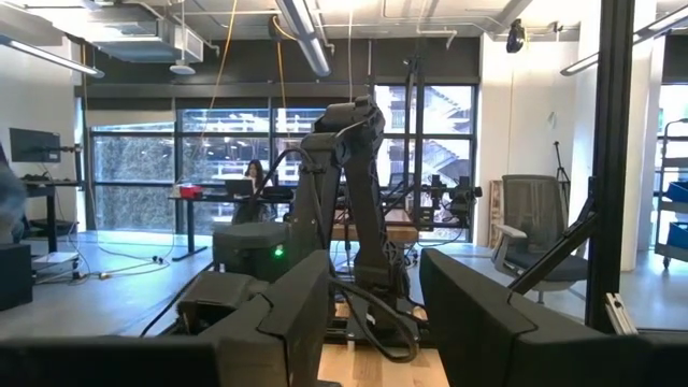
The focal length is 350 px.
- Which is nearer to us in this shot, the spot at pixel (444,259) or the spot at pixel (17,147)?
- The spot at pixel (444,259).
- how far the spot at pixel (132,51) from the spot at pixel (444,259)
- Approx. 17.9 ft.
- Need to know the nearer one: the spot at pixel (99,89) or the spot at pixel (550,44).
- The spot at pixel (550,44).
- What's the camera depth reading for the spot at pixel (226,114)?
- Approx. 15.3 ft.
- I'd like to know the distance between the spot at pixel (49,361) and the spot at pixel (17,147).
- Approx. 15.2 ft.
